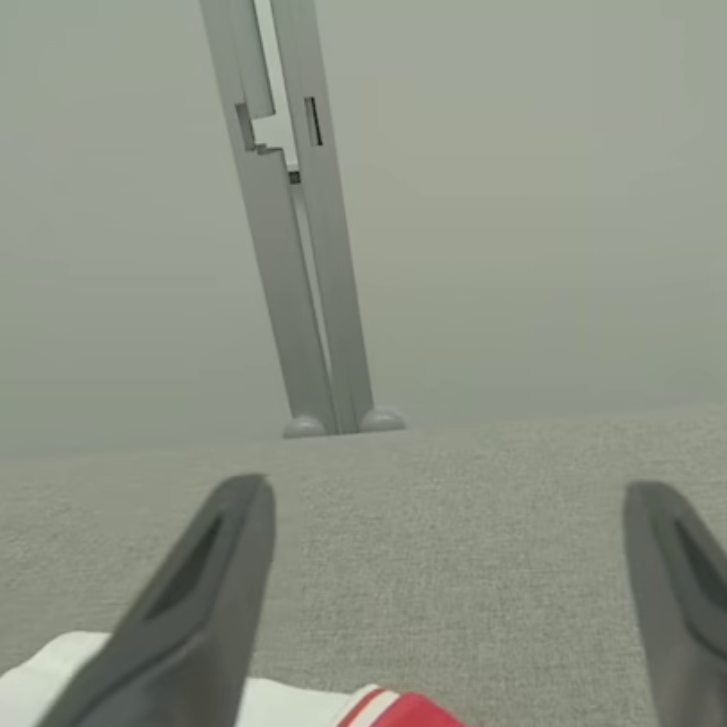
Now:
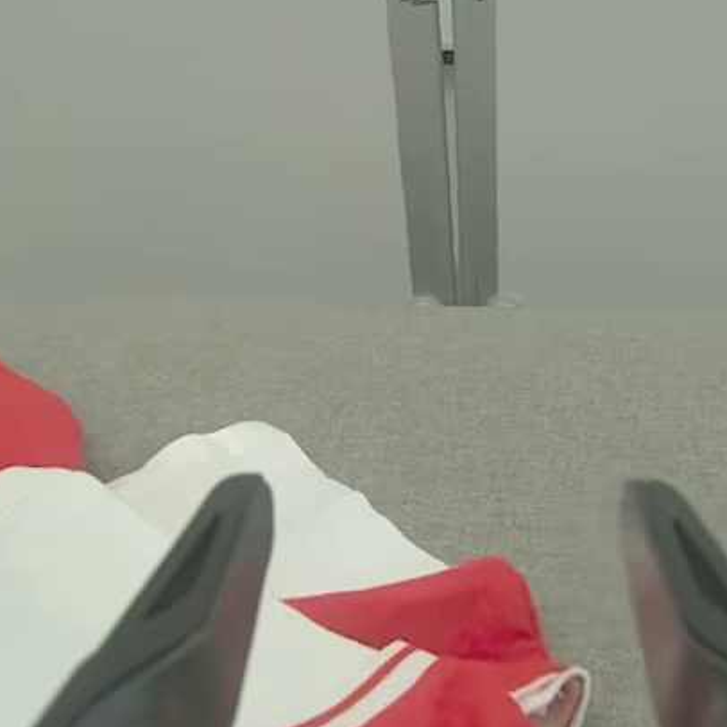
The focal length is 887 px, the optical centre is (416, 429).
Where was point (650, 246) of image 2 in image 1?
[510, 353]
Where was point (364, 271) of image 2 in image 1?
[243, 402]
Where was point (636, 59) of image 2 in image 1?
[471, 188]
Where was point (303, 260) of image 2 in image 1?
[182, 398]
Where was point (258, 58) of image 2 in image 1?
[118, 213]
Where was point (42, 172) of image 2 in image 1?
out of view
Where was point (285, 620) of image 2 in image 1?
out of view
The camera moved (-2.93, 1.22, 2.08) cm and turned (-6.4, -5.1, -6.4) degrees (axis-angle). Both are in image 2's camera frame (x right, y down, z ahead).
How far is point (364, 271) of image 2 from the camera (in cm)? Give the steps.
Same point in image 1: (243, 402)
Lens distortion: small
Corrected for the turn = (243, 402) rotated by (6.4, 5.1, 6.4) degrees = (332, 288)
Shift in x = 332 - 364 = -32 px
Pixels from centre = 332 - 416 = -84 px
Depth = (focal length * move right - pixels from centre * move ahead) / shift = (887 * (-2.93) - (-84) * 2.08) / (-32) = (-2598.91 - (-174.72)) / (-32) = -2424.19 / (-32) = 75.8 cm
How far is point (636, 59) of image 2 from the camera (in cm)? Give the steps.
Same point in image 1: (471, 188)
Lens distortion: small
Corrected for the turn = (471, 188) rotated by (6.4, 5.1, 6.4) degrees = (588, 87)
Shift in x = 588 - 636 = -48 px
Pixels from centre = 588 - 416 = 172 px
Depth = (focal length * move right - pixels from centre * move ahead) / shift = (887 * (-2.93) - 172 * 2.08) / (-48) = (-2598.91 - 357.76) / (-48) = -2956.67 / (-48) = 61.6 cm
